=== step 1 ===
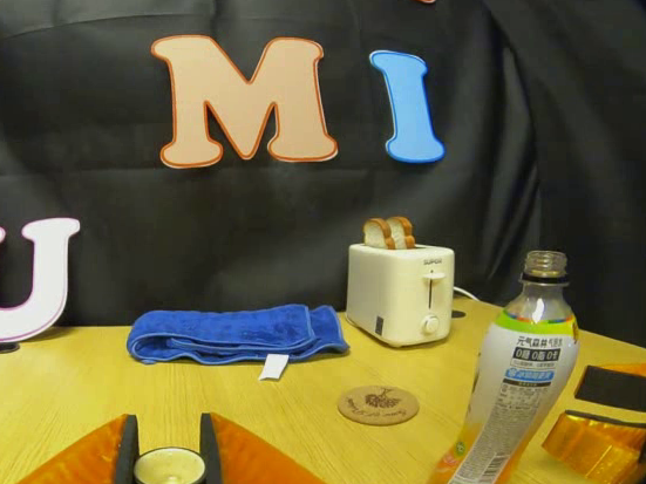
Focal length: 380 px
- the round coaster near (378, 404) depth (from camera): 0.36 meters
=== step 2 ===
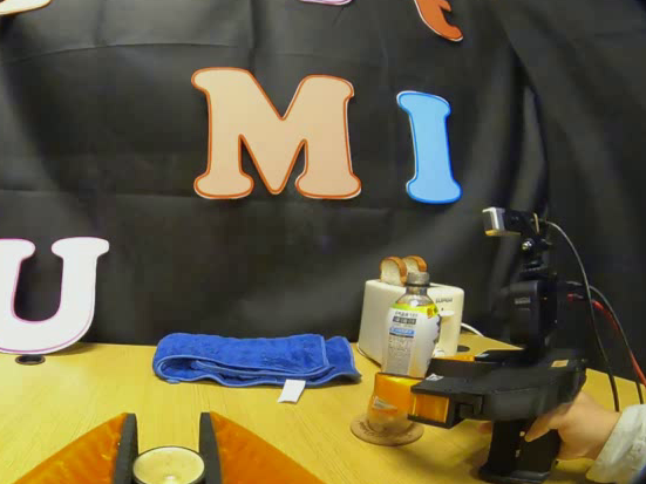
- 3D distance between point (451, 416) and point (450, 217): 0.67 meters
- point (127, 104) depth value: 0.64 meters
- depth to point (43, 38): 0.58 meters
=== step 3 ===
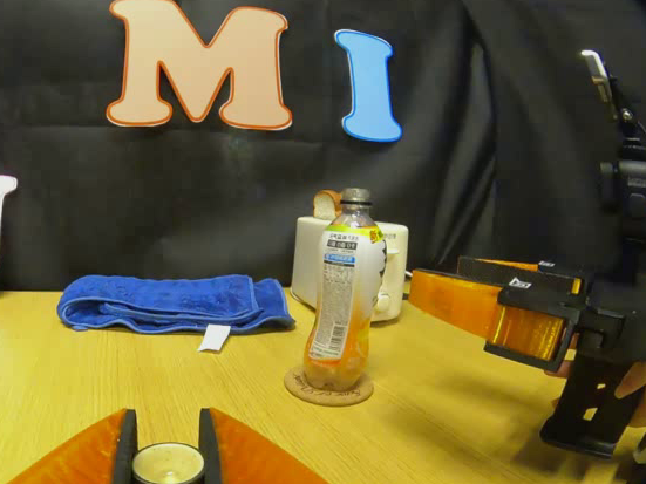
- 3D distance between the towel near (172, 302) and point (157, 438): 0.29 meters
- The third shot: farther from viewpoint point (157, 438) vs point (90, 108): point (90, 108)
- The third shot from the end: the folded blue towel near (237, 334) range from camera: 0.53 meters
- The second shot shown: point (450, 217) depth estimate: 0.86 meters
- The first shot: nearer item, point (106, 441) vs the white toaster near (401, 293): point (106, 441)
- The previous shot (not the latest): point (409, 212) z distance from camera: 0.83 meters
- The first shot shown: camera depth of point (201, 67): 0.63 meters
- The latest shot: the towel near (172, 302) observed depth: 0.47 meters
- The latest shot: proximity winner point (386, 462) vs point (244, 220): point (386, 462)
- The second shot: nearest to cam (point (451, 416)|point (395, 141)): point (451, 416)
